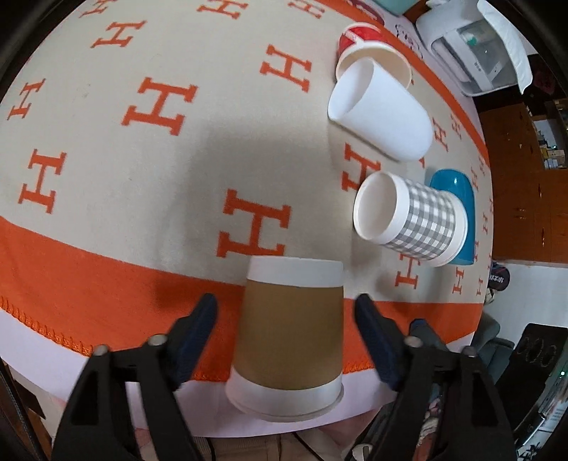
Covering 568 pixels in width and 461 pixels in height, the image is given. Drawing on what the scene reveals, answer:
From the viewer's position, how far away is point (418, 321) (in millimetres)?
155

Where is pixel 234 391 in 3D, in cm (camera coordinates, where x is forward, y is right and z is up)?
(9.5, -2.6, -8.1)

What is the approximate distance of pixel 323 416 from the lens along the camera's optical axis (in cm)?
17.4

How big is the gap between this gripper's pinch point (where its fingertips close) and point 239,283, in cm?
2.9

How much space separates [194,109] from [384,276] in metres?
0.212

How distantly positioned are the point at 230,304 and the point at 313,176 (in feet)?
0.354

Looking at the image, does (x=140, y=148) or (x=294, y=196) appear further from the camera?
(x=294, y=196)

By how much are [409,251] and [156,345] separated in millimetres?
170

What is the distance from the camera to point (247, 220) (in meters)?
0.138

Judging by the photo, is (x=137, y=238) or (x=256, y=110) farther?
(x=256, y=110)

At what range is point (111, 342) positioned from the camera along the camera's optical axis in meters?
0.102

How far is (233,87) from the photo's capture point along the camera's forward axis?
129 mm

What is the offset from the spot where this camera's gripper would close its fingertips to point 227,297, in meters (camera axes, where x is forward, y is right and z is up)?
(0.004, -0.036, -0.002)

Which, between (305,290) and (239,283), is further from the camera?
(239,283)

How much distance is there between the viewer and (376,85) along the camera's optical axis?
0.371ft

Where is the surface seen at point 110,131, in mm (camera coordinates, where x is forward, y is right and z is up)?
(97, -115, 73)

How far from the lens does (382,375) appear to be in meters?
0.070

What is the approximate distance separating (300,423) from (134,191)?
0.811 feet

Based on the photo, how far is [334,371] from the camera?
9.6 centimetres

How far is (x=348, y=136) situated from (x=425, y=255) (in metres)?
0.119

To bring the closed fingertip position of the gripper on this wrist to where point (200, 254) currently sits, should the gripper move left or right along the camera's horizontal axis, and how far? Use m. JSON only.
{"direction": "left", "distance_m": 0.050}

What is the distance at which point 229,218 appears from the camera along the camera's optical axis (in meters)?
0.134

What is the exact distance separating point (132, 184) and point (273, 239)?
99 millimetres

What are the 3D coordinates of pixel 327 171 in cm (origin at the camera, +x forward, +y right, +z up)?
(16.1, 3.4, 5.3)

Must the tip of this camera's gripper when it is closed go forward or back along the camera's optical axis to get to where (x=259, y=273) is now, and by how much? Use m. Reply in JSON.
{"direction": "back", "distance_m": 0.027}
